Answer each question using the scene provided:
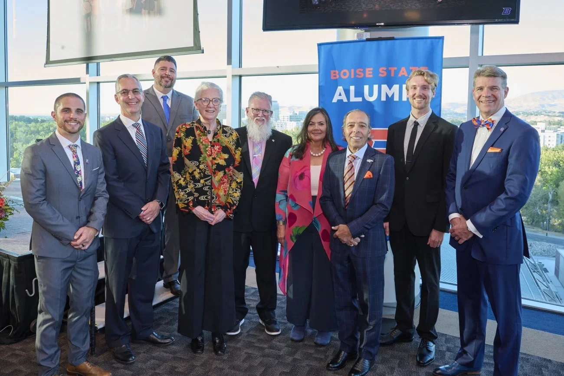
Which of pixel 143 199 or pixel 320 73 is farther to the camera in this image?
pixel 320 73

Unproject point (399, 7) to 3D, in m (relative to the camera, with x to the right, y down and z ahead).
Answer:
(0.88, -1.36, 3.21)

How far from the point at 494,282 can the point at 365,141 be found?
43.1 inches

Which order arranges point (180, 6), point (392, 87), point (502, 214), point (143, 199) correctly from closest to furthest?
point (502, 214)
point (143, 199)
point (392, 87)
point (180, 6)

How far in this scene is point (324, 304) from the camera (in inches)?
118

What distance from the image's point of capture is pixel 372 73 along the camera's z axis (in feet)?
11.3

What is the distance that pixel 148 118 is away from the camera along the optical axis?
11.8 feet

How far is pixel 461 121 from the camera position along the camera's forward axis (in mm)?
4055

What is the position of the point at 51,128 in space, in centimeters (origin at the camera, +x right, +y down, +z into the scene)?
(-355, -92, 659)

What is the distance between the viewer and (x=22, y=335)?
9.83 feet

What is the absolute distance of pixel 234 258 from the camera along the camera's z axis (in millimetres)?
3141

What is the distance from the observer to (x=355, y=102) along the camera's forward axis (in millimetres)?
3512

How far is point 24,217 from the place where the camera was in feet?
17.1

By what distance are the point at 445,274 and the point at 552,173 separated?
139 cm

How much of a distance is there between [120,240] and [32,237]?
1.64 ft

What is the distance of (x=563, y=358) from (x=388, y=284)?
4.14 ft

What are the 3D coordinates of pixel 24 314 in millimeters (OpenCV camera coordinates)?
(-1797, 886, 2988)

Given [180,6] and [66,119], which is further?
[180,6]

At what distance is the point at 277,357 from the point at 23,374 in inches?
60.7

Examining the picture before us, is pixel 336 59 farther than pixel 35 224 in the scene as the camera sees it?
Yes

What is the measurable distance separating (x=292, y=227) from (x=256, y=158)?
56 centimetres

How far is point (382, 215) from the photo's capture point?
101 inches

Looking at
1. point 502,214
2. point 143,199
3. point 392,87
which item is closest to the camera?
point 502,214
